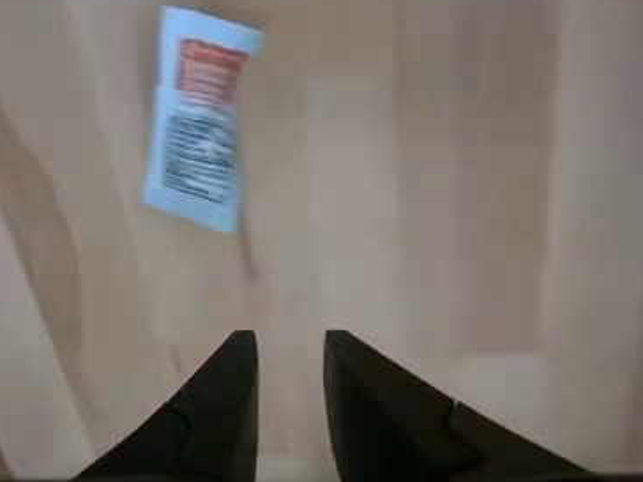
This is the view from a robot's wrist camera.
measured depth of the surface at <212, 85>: 17.0 centimetres
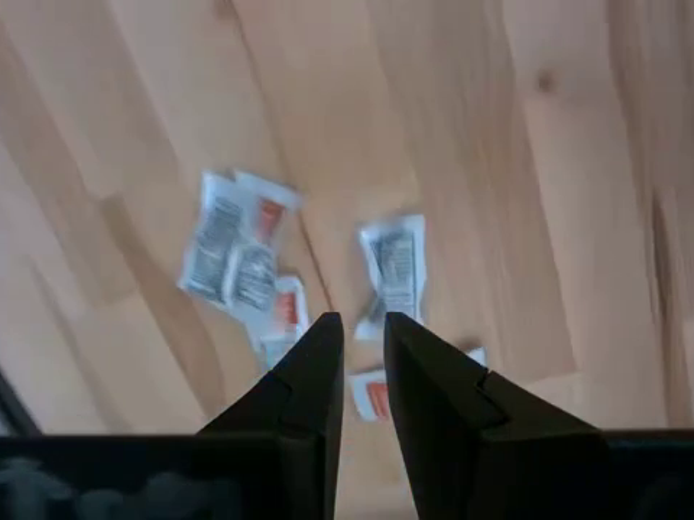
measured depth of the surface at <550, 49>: 16.7 centimetres
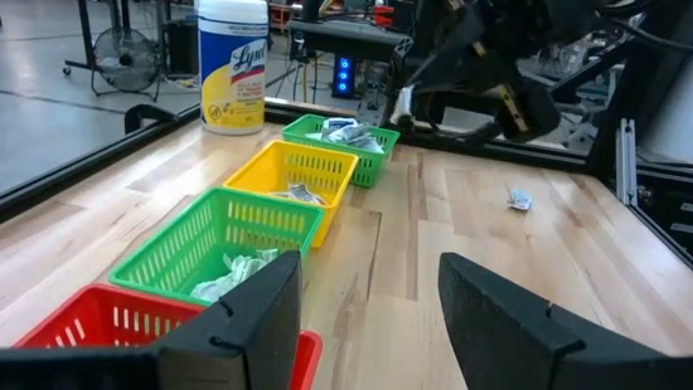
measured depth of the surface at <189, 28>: 332.3 centimetres
